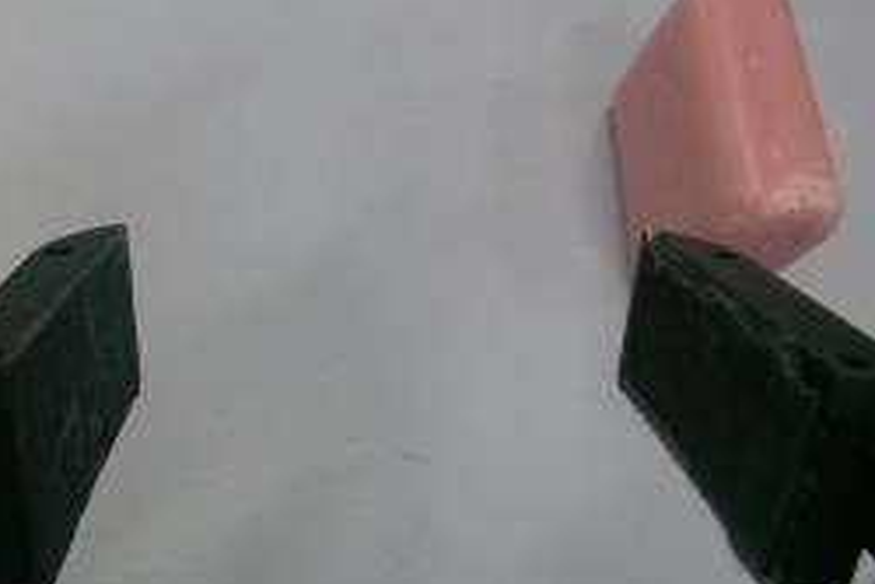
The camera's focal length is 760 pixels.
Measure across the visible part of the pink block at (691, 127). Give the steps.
True size ≈ 5.7 cm
Edges: (615, 138), (820, 111)
Apparent size = √((820 - 615)² + (138 - 111)²) = 207 px
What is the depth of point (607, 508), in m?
0.189
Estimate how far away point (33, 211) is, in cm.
20.8
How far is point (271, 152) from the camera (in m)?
0.223
